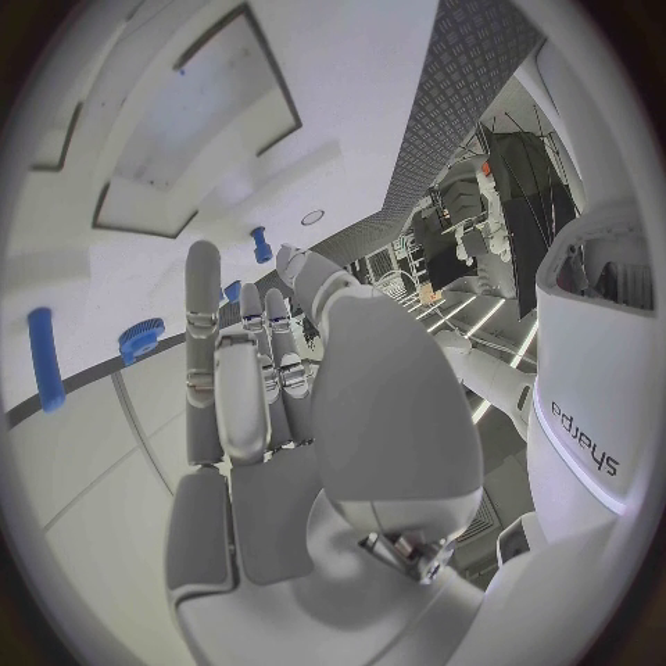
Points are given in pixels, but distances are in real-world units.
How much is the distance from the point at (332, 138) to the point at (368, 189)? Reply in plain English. My estimate is 9.0cm.
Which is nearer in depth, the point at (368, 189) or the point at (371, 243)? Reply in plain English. It's the point at (368, 189).
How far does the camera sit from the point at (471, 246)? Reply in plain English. Approximately 156.7cm.
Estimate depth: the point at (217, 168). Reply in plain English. The camera is 5.0cm from the point at (217, 168).
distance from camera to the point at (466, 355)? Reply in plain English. 41.4cm.
